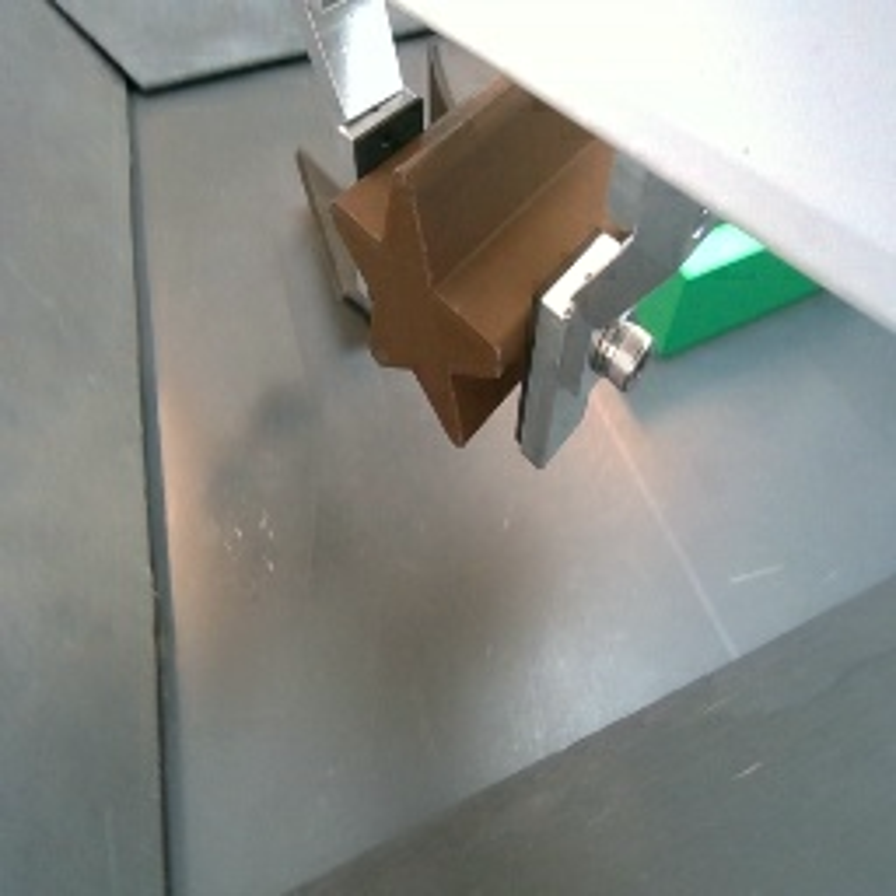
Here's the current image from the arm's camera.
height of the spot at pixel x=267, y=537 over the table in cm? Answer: 0.0
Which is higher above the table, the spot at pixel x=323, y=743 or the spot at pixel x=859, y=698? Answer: spot at pixel x=859, y=698
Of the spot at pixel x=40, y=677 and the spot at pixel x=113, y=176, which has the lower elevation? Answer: spot at pixel x=113, y=176
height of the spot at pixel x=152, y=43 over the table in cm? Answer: 2.5
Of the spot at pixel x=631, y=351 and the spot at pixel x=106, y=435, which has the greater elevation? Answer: spot at pixel x=631, y=351
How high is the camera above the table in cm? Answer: 24.5
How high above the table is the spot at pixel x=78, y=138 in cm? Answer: 3.2
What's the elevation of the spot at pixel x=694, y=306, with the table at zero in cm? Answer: 2.9
